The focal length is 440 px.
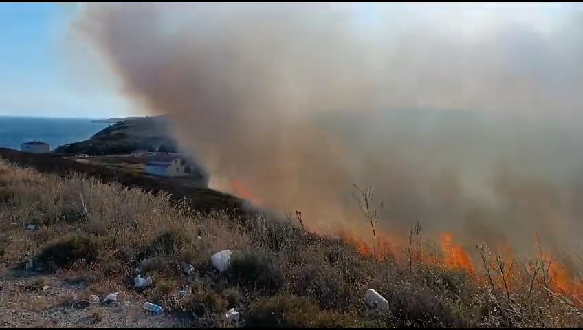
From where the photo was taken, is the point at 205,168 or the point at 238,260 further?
the point at 205,168

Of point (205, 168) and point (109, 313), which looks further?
point (205, 168)

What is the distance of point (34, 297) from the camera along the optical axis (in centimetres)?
479

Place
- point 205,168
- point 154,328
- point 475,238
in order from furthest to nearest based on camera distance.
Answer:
1. point 205,168
2. point 475,238
3. point 154,328

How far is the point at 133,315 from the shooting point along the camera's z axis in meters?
4.38

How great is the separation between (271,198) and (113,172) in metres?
10.2

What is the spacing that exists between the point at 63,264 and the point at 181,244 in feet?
4.87

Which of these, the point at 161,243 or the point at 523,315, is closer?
the point at 523,315

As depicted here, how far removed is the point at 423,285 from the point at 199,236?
3509mm

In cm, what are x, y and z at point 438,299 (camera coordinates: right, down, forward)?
(146, 133, 436)

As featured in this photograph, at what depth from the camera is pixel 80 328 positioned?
4.09m

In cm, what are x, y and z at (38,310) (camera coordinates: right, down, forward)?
(-258, 148, 446)

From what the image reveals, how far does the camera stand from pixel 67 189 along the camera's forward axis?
370 inches

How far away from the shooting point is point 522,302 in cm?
462

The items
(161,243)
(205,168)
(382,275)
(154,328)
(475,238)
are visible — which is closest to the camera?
(154,328)

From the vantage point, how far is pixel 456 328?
158 inches

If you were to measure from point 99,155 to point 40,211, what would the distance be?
4569 centimetres

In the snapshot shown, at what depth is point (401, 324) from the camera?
4129 millimetres

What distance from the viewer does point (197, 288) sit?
15.7 ft

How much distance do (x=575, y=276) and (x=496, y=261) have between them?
5.18 metres

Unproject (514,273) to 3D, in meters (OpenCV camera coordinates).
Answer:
(3.29, 1.60, 6.48)

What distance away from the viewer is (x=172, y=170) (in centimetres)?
3706

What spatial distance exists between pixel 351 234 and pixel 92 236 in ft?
27.5
